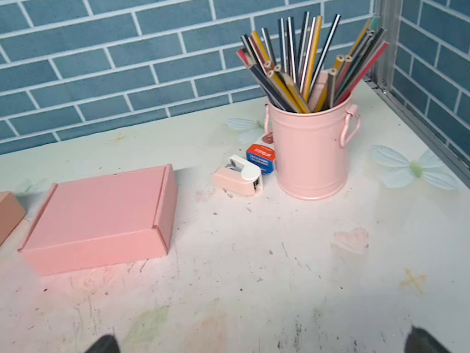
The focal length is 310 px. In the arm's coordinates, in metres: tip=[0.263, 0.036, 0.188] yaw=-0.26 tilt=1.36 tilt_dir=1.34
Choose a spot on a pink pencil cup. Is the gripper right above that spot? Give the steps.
Pink pencil cup: pixel (313, 137)
Spot straight below the gripper: below the image
Error right in the image ≈ 0.049 m
Error up in the image ≈ 0.237 m
Image right, in the arm's axes = (cos(yaw), sin(yaw)) = (cos(-0.26), sin(-0.26)) = (0.966, -0.257)
Image up, in the arm's axes = (-sin(yaw), cos(yaw)) = (0.257, 0.966)
Move = error right × image right + error up × image up = 0.049 × (0.966, -0.257) + 0.237 × (0.257, 0.966) = (0.108, 0.216) m
Goal = tip + move = (0.263, 0.036) + (0.108, 0.216) = (0.371, 0.252) m
Distance to move = √(0.108² + 0.216²) = 0.241 m
Lined up (within 0.02 m)? 0.241 ≥ 0.02, so no
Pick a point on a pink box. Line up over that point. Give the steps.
Pink box: pixel (104, 220)
Spot straight below the gripper: below the image
Error right in the image ≈ -0.193 m
Error up in the image ≈ 0.199 m
Image right, in the arm's axes = (cos(yaw), sin(yaw)) = (cos(-0.26), sin(-0.26)) = (0.966, -0.257)
Image up, in the arm's axes = (-sin(yaw), cos(yaw)) = (0.257, 0.966)
Move = error right × image right + error up × image up = -0.193 × (0.966, -0.257) + 0.199 × (0.257, 0.966) = (-0.135, 0.242) m
Goal = tip + move = (0.263, 0.036) + (-0.135, 0.242) = (0.128, 0.278) m
Distance to move = √((-0.135)² + 0.242²) = 0.277 m
Lined up already (within 0.02 m)? 0.277 ≥ 0.02, so no
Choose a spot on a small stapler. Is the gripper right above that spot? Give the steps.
Small stapler: pixel (239, 176)
Spot straight below the gripper: below the image
Error right in the image ≈ -0.043 m
Error up in the image ≈ 0.265 m
Image right, in the arm's axes = (cos(yaw), sin(yaw)) = (cos(-0.26), sin(-0.26)) = (0.966, -0.257)
Image up, in the arm's axes = (-sin(yaw), cos(yaw)) = (0.257, 0.966)
Move = error right × image right + error up × image up = -0.043 × (0.966, -0.257) + 0.265 × (0.257, 0.966) = (0.027, 0.267) m
Goal = tip + move = (0.263, 0.036) + (0.027, 0.267) = (0.290, 0.303) m
Distance to move = √(0.027² + 0.267²) = 0.268 m
Lined up (within 0.02 m)? 0.268 ≥ 0.02, so no
